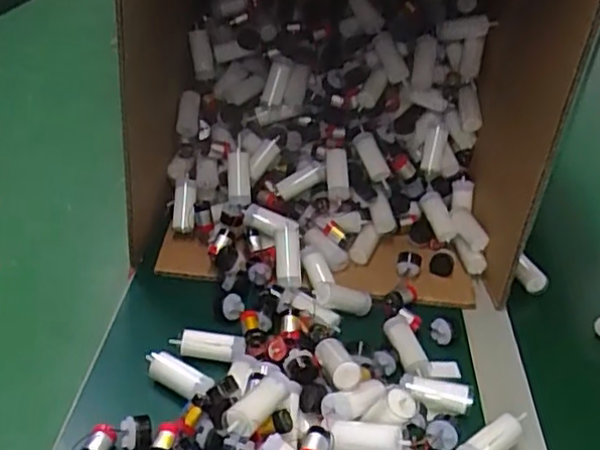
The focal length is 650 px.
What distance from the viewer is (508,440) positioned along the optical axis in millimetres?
451

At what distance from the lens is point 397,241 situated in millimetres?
640

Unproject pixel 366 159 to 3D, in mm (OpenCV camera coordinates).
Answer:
(64, -63, 629)

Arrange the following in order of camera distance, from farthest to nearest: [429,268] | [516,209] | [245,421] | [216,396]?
[429,268] → [516,209] → [216,396] → [245,421]

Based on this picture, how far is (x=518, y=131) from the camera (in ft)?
1.846

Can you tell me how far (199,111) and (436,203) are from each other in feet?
0.829

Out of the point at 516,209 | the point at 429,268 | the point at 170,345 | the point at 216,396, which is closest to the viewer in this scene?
the point at 216,396

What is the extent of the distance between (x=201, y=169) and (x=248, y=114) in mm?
83

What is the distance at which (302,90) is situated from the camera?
2.149 ft

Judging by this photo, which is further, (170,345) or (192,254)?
(192,254)

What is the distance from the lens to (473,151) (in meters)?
0.659

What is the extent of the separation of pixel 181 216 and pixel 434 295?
243 millimetres

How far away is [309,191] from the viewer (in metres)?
0.629

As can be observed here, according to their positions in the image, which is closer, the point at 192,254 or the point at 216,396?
the point at 216,396

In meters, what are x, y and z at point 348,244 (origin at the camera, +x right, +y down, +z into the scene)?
(0.045, 0.018, 0.603)

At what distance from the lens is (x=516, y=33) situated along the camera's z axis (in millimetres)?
590

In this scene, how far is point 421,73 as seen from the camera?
2.128 ft

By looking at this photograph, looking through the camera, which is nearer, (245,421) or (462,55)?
(245,421)

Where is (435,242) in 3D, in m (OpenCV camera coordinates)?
(0.129, 0.016, 0.632)

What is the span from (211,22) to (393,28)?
0.184 m

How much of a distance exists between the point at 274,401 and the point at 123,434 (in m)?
0.102

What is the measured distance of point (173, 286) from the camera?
0.569 meters

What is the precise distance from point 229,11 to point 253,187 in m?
0.182
